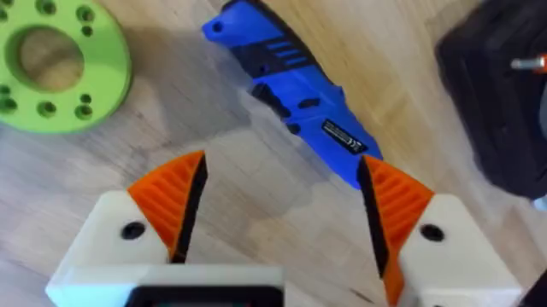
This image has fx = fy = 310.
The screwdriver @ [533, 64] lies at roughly 24.6 centimeters from the camera.
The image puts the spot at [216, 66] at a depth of 23.9 centimeters.
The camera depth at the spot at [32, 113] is 18.7 centimeters.
